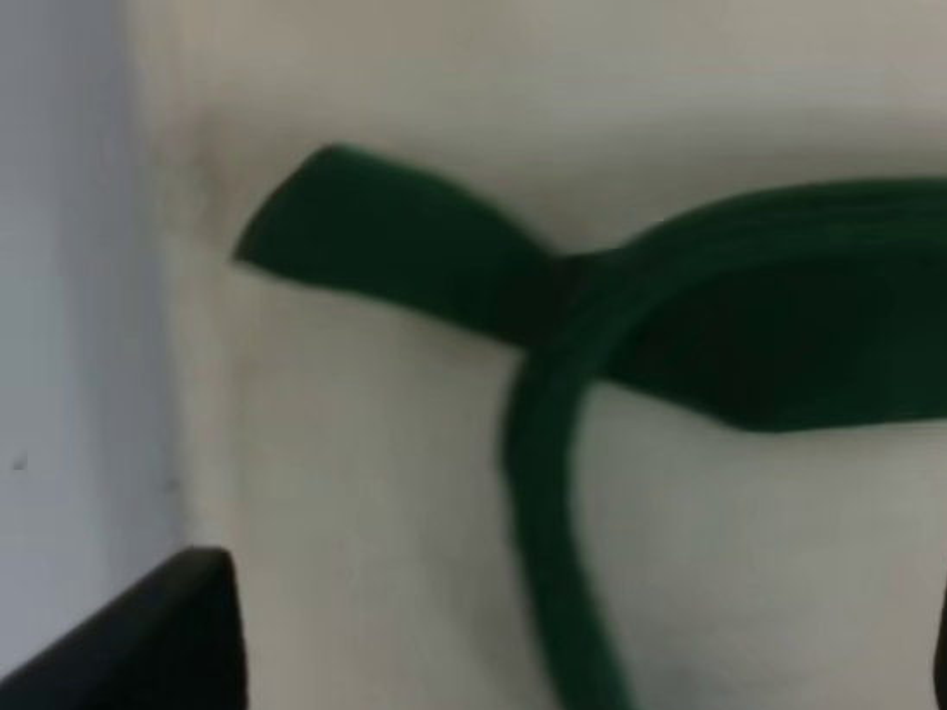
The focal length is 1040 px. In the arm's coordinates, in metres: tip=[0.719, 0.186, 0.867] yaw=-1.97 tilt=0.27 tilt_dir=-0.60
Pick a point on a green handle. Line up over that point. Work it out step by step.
Green handle: pixel (830, 299)
Going straight down, the gripper lands at: (543, 418)
Error right in the picture ≈ 0.066 m
Error up in the picture ≈ 0.029 m
Picture right, in the arm's axes = (cos(yaw), sin(yaw)) = (cos(-1.97), sin(-1.97)) = (-0.389, -0.921)
Picture up, in the arm's axes = (-sin(yaw), cos(yaw)) = (0.921, -0.389)
Move = error right × picture right + error up × picture up = 0.066 × (-0.389, -0.921) + 0.029 × (0.921, -0.389) = (0.001, -0.072) m
New position = tip + move = (0.719, 0.186) + (0.001, -0.072) = (0.720, 0.114) m
Length of the move = √(0.001² + (-0.072)²) = 0.072 m
Lined up before moving (within 0.02 m)? 0.072 ≥ 0.02, so no
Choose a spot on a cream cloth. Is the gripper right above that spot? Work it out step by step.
Cream cloth: pixel (382, 517)
Going straight down, the gripper lands at: (543, 418)
Error right in the picture ≈ -0.039 m
Error up in the picture ≈ -0.025 m
Picture right, in the arm's axes = (cos(yaw), sin(yaw)) = (cos(-1.97), sin(-1.97)) = (-0.389, -0.921)
Picture up, in the arm's axes = (-sin(yaw), cos(yaw)) = (0.921, -0.389)
Move = error right × picture right + error up × picture up = -0.039 × (-0.389, -0.921) + (-0.025) × (0.921, -0.389) = (-0.008, 0.046) m
New position = tip + move = (0.719, 0.186) + (-0.008, 0.046) = (0.711, 0.232) m
Length of the move = √((-0.008)² + 0.046²) = 0.047 m
Lined up (within 0.02 m)? 0.047 ≥ 0.02, so no
